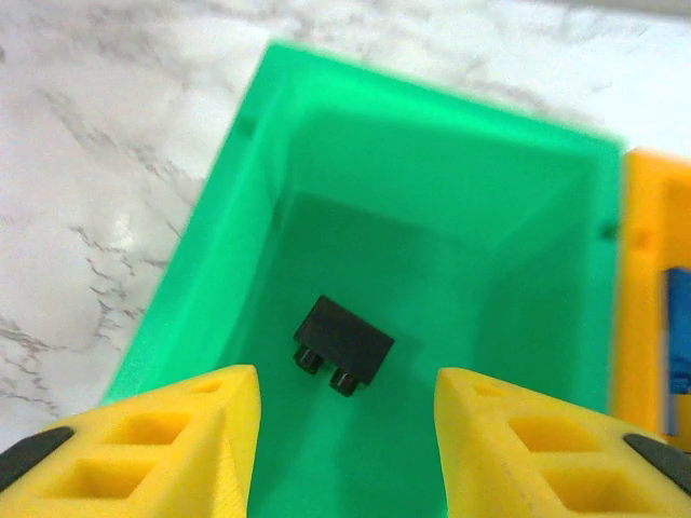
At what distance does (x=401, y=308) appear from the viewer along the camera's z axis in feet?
0.619

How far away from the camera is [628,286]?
117mm

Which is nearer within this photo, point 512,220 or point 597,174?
point 597,174

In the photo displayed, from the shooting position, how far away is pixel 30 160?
0.200 metres

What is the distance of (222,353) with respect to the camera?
0.150 meters

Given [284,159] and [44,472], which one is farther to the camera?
[284,159]

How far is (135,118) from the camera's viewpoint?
21.3 cm

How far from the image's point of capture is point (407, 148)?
0.149 meters

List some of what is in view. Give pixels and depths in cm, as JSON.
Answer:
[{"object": "black lego", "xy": [342, 344], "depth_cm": 15.0}]

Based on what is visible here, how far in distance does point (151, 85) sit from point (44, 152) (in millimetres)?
61

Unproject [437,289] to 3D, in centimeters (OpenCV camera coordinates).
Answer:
(4.3, 1.5, 19.2)

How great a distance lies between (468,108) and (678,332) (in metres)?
0.121

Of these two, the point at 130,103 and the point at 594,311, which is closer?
the point at 594,311

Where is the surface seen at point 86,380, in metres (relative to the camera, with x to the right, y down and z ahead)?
(-0.104, 0.050, 0.170)

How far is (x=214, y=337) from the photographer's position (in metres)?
0.135

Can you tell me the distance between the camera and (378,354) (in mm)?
149

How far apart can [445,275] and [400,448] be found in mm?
77

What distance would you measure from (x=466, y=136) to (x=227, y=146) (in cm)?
7.5
